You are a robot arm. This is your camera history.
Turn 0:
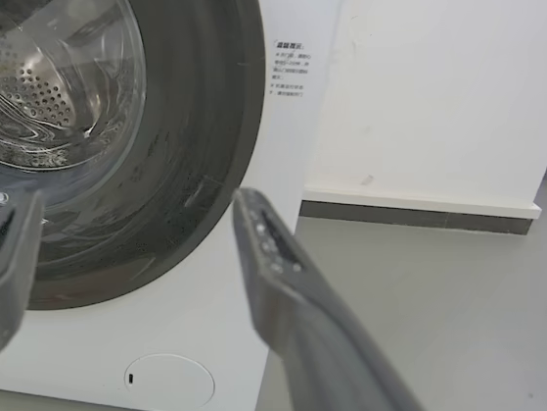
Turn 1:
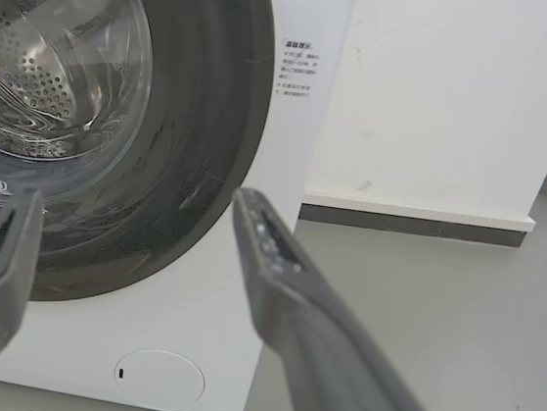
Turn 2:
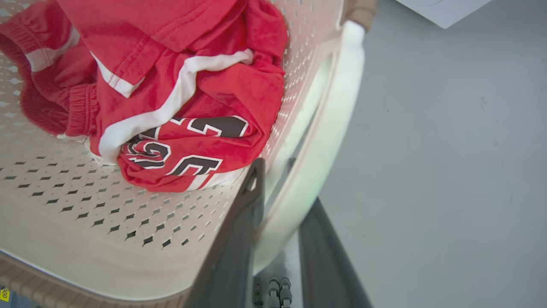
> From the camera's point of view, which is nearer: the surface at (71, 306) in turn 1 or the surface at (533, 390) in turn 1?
Going with the surface at (71, 306) in turn 1.
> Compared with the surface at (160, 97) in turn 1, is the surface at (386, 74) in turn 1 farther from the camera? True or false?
true
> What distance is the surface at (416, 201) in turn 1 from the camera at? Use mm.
Estimated at 1197 millimeters.
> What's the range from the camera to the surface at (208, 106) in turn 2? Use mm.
187 millimeters from the camera.
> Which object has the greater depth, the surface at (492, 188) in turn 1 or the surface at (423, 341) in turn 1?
The surface at (492, 188) in turn 1 is farther.
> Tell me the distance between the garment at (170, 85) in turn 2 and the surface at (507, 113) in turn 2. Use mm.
~523 millimeters
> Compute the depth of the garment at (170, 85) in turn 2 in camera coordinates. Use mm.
Estimated at 168 millimeters.
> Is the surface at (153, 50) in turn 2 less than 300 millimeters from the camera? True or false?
true
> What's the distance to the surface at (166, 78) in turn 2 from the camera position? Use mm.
Roughly 167 millimeters.
